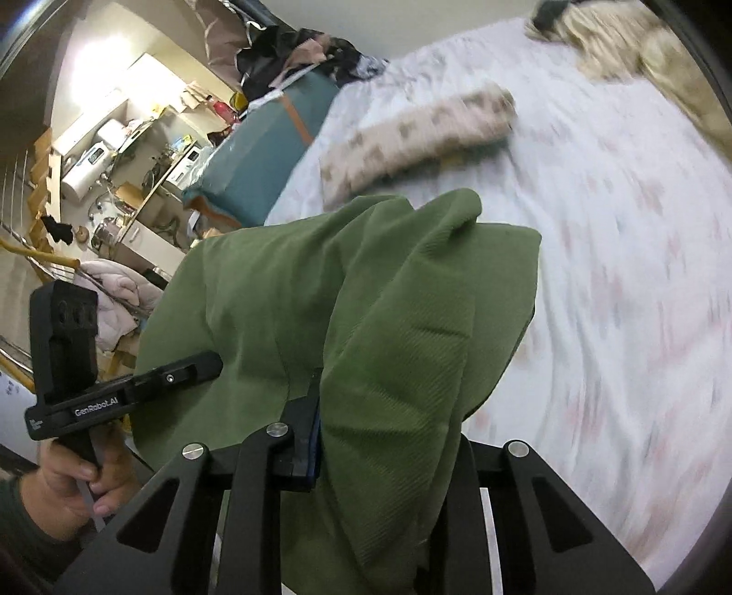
Could you figure out which of point 178,109 and point 367,389 is farther away?

Point 178,109.

Give the range difference of point 131,262 relative to point 492,402.

Approx. 170.2 cm.

Tell me the distance from the camera to point 368,192.

Approx. 45.2 cm.

